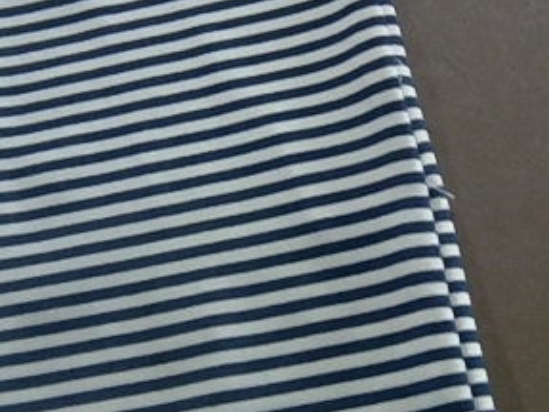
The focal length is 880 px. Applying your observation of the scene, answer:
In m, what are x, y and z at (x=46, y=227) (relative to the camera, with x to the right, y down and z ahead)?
(-0.059, 0.006, 0.241)

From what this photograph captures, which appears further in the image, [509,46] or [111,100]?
[111,100]

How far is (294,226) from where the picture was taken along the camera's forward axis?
22.3 cm

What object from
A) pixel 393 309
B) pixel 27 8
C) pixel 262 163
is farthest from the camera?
pixel 27 8

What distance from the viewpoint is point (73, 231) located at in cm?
23.9

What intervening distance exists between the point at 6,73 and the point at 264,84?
0.245 feet

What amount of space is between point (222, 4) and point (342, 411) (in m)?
0.117

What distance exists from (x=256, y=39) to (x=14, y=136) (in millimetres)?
71

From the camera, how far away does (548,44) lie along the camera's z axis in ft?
0.734

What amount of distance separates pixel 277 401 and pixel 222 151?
6.7cm

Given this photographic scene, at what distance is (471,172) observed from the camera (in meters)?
0.219

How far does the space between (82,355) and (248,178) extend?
0.197 ft

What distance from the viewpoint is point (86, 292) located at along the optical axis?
0.232 meters

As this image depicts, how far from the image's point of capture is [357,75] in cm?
22.9

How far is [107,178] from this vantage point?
241mm

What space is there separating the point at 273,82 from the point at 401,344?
0.079 m

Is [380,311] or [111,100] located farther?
[111,100]

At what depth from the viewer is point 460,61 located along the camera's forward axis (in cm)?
22.9

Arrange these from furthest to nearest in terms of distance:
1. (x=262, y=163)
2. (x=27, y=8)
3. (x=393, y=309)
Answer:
1. (x=27, y=8)
2. (x=262, y=163)
3. (x=393, y=309)

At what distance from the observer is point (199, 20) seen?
0.251 meters

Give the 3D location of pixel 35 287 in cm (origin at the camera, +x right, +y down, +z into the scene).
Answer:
(-6.0, 2.1, 23.7)

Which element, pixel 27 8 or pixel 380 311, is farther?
pixel 27 8

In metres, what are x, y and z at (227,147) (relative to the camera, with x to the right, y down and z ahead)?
(-0.012, -0.015, 0.235)
